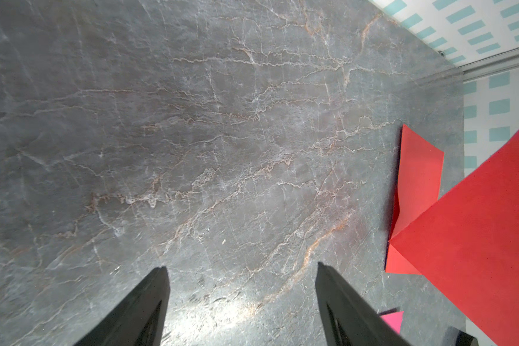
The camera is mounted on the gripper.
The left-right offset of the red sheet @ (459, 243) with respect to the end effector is twenty-five centimetres to the right.
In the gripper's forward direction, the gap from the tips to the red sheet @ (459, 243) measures ten centimetres.
